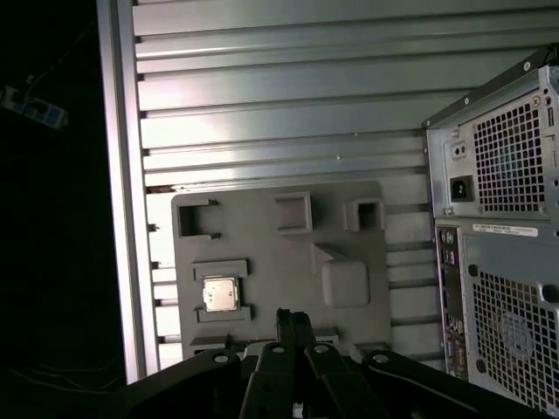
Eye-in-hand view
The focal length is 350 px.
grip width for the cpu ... 3.5 cm.
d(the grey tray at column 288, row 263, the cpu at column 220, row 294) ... 7.5 cm.
